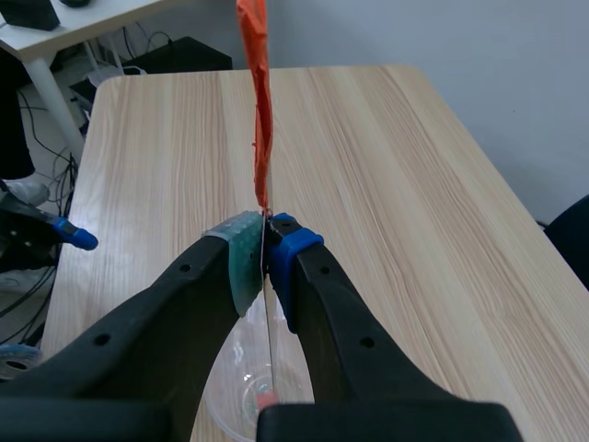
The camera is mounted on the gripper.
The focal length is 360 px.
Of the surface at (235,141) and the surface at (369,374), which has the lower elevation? The surface at (235,141) is lower.
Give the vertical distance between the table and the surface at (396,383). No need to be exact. Its height is 306 mm.
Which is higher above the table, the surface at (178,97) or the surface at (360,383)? It's the surface at (360,383).
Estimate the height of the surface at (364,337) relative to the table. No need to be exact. It's 300 mm up.
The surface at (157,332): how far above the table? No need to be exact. It's 296 mm up.
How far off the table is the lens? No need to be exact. It's 366 mm up.
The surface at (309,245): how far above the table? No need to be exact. Its height is 280 mm.
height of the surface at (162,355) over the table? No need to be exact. Its height is 290 mm.
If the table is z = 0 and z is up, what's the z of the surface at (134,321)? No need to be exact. Its height is 299 mm.
